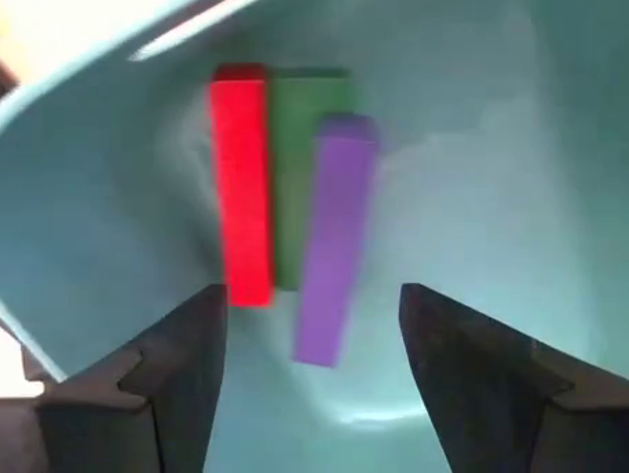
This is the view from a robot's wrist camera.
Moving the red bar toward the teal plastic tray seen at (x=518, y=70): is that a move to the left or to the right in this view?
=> right
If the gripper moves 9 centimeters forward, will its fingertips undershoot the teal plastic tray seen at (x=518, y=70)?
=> no
